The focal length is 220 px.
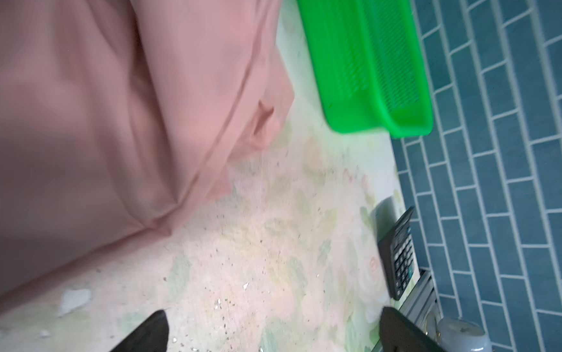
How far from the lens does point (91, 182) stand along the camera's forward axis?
0.142m

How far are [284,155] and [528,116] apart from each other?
0.512 m

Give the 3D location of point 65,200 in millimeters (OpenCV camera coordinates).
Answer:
(-137, 15, 132)

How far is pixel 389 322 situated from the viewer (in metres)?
0.082

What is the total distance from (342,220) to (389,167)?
9.73 inches

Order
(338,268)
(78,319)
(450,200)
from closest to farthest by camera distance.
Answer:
(78,319), (338,268), (450,200)

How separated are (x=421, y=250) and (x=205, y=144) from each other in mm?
658

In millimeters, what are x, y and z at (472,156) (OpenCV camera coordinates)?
(433, -39, 508)

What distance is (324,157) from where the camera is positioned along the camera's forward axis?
0.351 m

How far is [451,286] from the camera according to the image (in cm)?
55.5

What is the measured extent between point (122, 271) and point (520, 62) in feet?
2.315

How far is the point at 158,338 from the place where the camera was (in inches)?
3.06

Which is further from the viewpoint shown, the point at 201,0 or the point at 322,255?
the point at 322,255

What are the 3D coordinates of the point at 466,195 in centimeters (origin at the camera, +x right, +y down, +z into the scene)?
(43.4, 4.4, 51.8)

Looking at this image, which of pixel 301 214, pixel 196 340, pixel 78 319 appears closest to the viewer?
pixel 78 319

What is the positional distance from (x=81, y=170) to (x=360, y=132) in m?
0.435

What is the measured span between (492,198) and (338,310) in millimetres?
444

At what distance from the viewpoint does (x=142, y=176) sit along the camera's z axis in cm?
15.7

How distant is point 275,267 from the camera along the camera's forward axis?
246mm

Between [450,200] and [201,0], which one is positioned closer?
[201,0]

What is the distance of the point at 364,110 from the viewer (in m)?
0.312

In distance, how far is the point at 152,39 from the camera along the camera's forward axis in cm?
14.1

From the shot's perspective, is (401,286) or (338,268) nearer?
(338,268)
